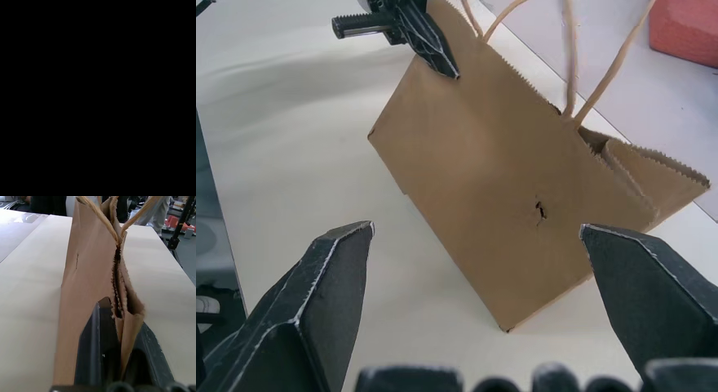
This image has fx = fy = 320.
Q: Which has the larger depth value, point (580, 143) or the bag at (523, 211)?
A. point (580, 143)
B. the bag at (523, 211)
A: B. the bag at (523, 211)
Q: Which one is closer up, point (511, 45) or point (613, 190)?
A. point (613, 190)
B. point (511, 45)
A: A. point (613, 190)
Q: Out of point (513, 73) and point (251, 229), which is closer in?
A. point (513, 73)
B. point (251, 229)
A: A. point (513, 73)
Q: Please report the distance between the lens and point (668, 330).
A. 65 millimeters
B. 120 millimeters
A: A. 65 millimeters
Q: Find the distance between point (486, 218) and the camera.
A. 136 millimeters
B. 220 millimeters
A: B. 220 millimeters
